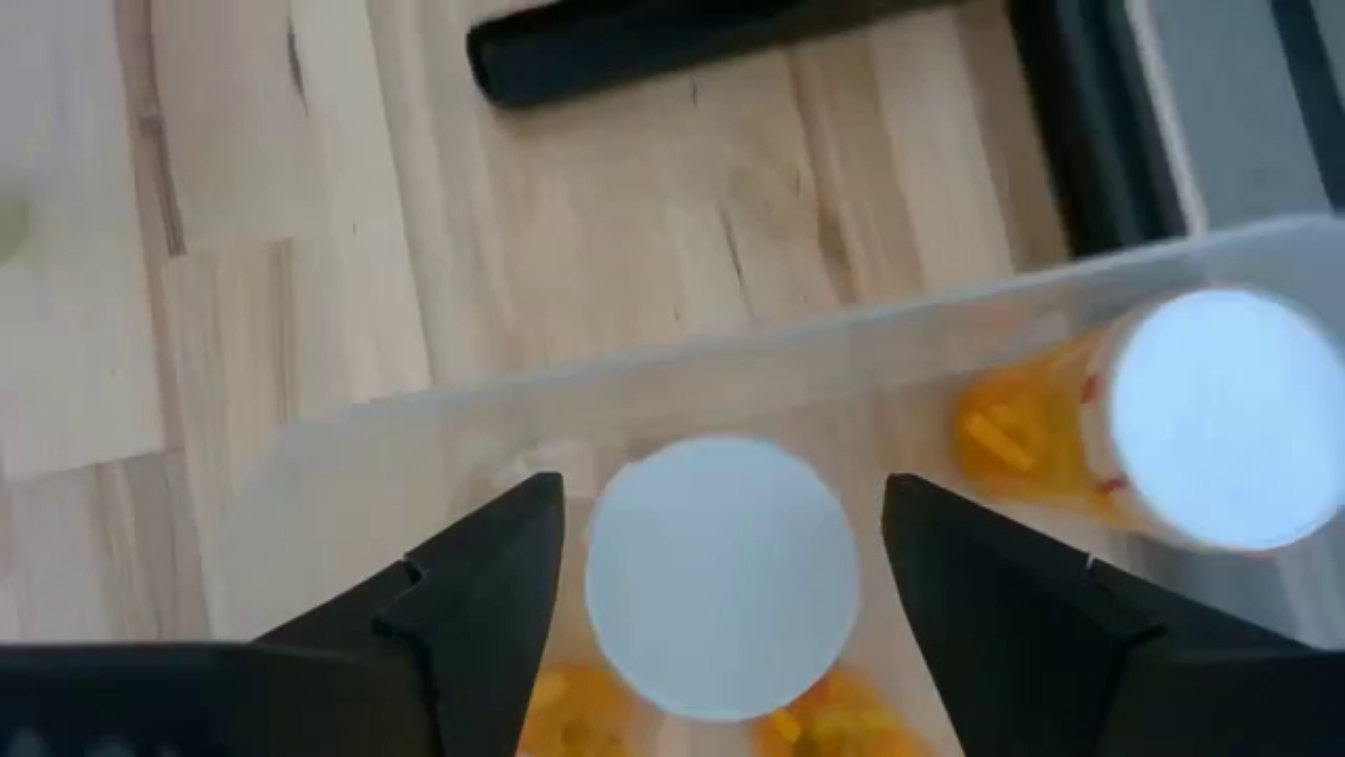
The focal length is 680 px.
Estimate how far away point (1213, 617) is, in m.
0.063
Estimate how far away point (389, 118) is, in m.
0.188
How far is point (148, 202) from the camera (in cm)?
18.4
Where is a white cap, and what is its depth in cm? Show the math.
Location: (721, 575)
Edge pixels: (587, 579), (858, 579)
Apparent span = 858 - 587 = 271 px
Real span ≈ 4.3 cm
Depth = focal length × real span / apparent span = 680 × 4.3 / 271 = 10.8 cm
